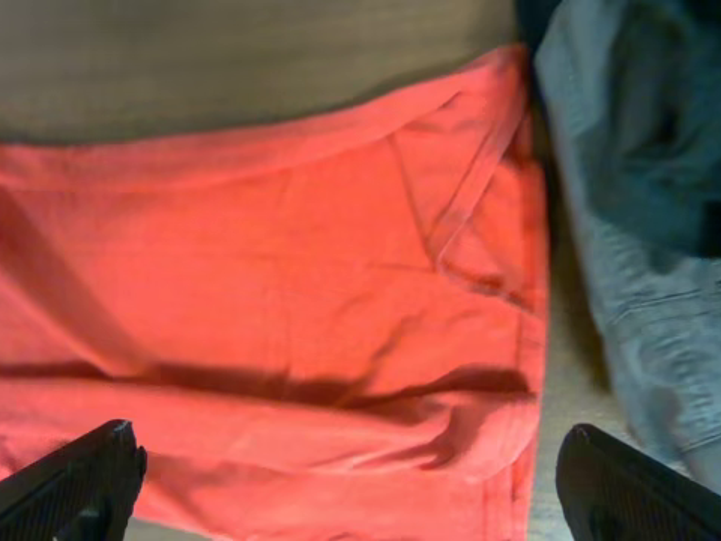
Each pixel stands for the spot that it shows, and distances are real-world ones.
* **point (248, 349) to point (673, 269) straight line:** 10 in
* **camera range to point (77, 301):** 14 in
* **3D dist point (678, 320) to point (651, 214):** 2 in
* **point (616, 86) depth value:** 9 in
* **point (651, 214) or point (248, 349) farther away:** point (248, 349)
